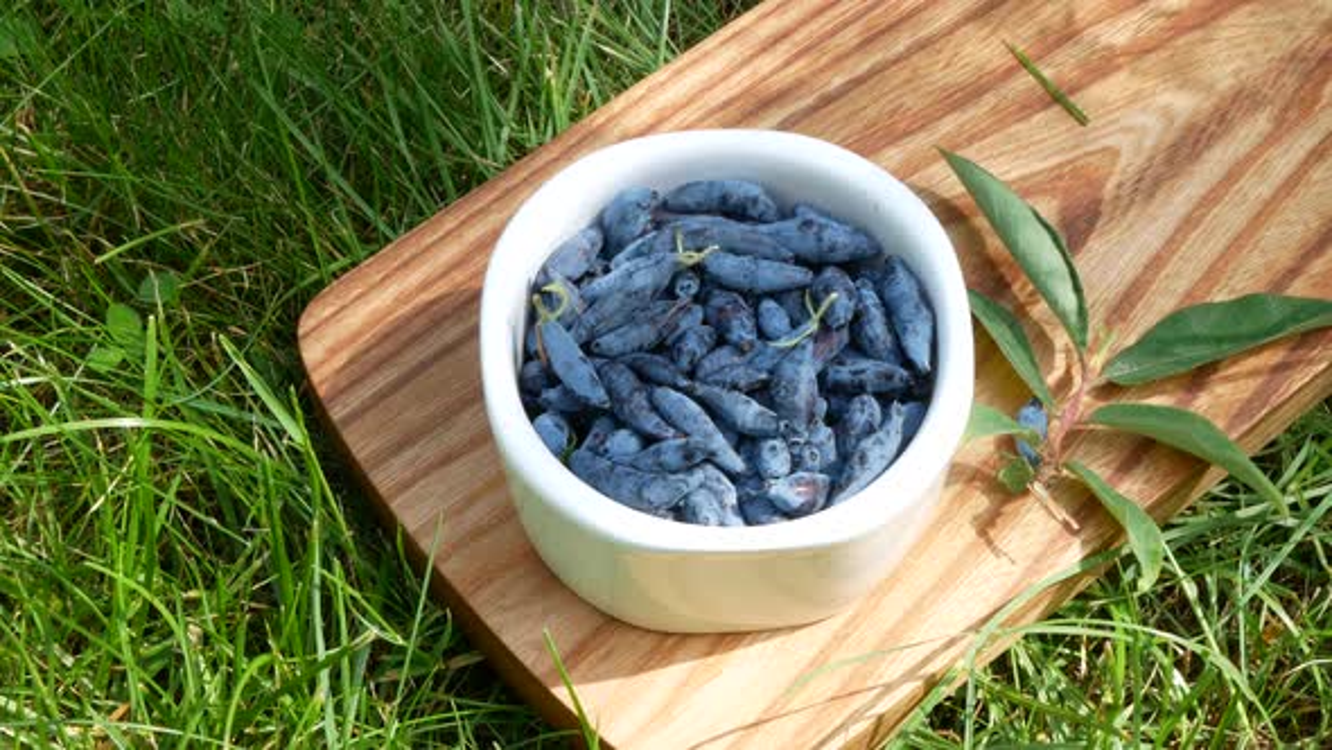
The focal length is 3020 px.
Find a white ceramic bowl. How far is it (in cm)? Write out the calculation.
Location: (721, 556)
Edges: (707, 629), (739, 132)
Apparent span = √((739 - 707)² + (629 - 132)²) = 498 px
Physical span ≈ 10.3 cm
Distance from the camera = focal length × physical span / apparent span = 3020 × 10.3 / 498 = 62.5 cm
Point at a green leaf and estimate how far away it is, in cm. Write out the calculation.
Location: (1028, 245)
Edges: (942, 150), (1084, 349)
Apparent span = √((1084 - 942)² + (349 - 150)²) = 244 px
Physical span ≈ 5.4 cm
Distance from the camera = focal length × physical span / apparent span = 3020 × 5.4 / 244 = 66.8 cm
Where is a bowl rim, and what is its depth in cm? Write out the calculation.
Location: (691, 536)
Edges: (484, 355), (971, 369)
Apparent span = √((971 - 484)² + (369 - 355)²) = 487 px
Physical span ≈ 10.0 cm
Distance from the camera = focal length × physical span / apparent span = 3020 × 10.0 / 487 = 62.0 cm
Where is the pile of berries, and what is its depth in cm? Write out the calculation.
Location: (728, 353)
Edges: (524, 344), (931, 371)
Apparent span = √((931 - 524)² + (371 - 344)²) = 408 px
Physical span ≈ 8.6 cm
Distance from the camera = focal length × physical span / apparent span = 3020 × 8.6 / 408 = 63.7 cm
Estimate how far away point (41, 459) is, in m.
0.70
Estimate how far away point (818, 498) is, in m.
0.62
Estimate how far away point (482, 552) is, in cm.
66.1
